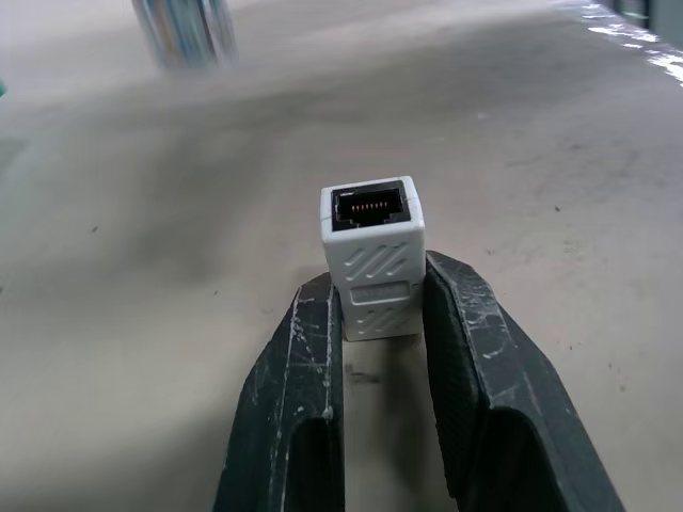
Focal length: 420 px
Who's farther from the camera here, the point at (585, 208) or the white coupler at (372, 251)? The point at (585, 208)
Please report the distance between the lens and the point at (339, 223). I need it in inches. 3.4 inches
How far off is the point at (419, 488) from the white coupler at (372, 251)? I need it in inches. 1.8 inches
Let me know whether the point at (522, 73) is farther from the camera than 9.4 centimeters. Yes
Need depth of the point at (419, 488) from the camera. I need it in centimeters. 7.8 centimeters
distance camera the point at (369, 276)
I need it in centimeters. 8.8 centimeters
